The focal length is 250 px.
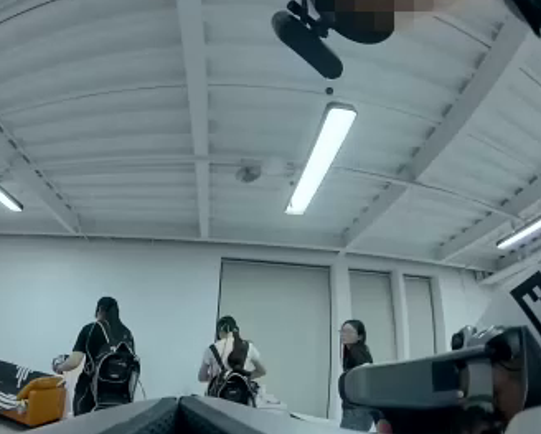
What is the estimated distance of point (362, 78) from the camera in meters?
1.733

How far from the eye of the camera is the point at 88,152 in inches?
76.58

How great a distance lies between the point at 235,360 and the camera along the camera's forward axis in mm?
1740

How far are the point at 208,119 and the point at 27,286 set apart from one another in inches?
129.81

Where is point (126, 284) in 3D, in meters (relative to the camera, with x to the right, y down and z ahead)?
(-1.802, 0.825, 2.726)

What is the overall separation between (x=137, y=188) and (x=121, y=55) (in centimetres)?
147.2

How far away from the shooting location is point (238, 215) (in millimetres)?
3074

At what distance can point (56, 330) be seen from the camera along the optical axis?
211.9cm

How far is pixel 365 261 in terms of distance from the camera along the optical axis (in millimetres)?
3752

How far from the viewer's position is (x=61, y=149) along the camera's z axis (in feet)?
5.997

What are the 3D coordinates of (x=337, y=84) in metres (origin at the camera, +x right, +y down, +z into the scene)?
(0.487, -0.893, 1.770)

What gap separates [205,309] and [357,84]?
2677 millimetres

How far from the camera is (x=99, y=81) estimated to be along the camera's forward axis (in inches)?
56.76

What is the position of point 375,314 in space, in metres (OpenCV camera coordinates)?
(1.541, 1.278, 3.494)

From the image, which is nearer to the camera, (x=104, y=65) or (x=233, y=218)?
(x=104, y=65)

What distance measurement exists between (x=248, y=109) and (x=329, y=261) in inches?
95.89

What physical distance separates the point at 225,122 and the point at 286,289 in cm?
225.9

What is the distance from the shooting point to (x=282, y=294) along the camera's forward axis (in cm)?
330.3

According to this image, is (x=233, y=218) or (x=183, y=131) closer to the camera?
(x=183, y=131)

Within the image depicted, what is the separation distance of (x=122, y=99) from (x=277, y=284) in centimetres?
275.7

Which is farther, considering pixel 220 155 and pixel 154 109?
pixel 220 155
